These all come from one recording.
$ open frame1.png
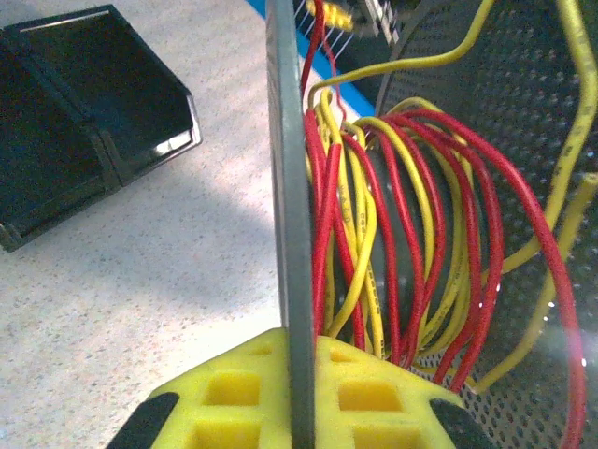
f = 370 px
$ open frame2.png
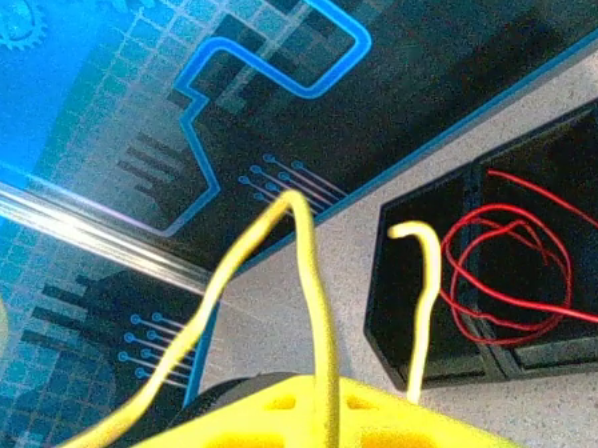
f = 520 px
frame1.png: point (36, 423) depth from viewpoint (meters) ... 0.316
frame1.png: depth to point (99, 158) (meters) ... 0.367
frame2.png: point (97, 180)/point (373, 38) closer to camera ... point (373, 38)
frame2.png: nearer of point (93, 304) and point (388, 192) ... point (388, 192)
